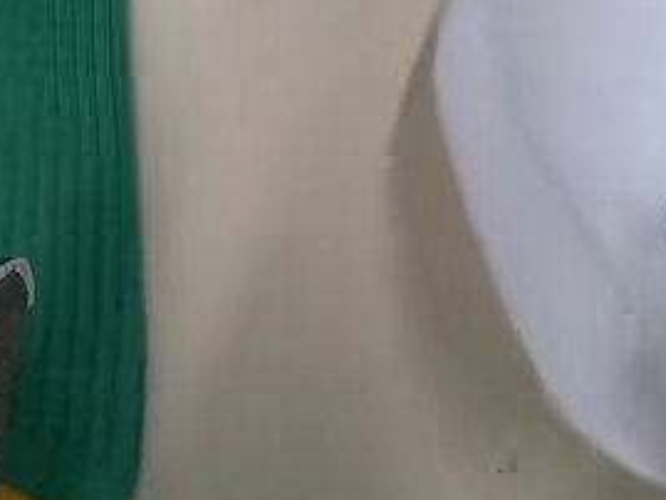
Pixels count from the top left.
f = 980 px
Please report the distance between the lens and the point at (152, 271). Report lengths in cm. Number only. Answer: 14.3
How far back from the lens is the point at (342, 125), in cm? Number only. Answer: 14.9
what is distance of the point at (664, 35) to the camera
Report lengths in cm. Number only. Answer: 13.6
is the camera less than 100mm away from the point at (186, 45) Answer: no
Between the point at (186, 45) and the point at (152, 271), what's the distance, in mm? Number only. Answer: 39
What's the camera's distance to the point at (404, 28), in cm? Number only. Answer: 15.4
